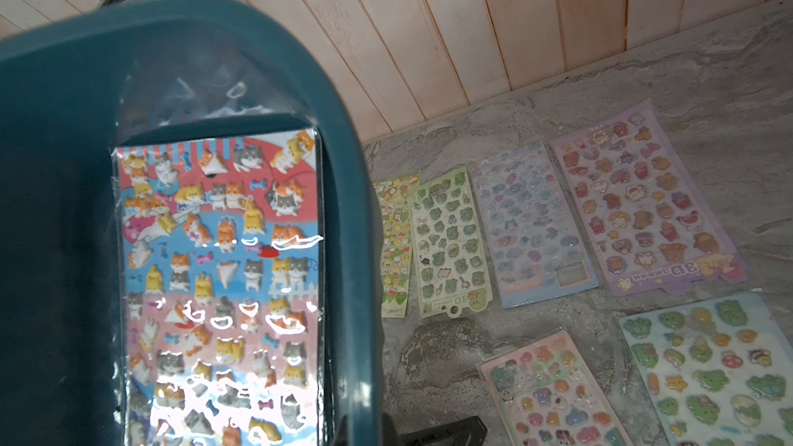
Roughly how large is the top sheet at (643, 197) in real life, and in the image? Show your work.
Physical size ≈ 19.8 cm
Endpoints: (609, 118), (685, 293)
Size in pixels = √((685 - 609)² + (293 - 118)²) = 191 px
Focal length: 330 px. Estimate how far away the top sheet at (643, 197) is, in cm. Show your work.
Distance from the camera = focal length · physical size / size in pixels = 330 · 19.8 / 191 = 34.2 cm
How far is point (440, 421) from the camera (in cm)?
37.4
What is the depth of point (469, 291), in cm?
40.8
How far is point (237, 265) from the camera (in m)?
0.13
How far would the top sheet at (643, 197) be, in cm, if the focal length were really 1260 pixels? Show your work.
Distance from the camera = focal length · physical size / size in pixels = 1260 · 19.8 / 191 = 130.6 cm
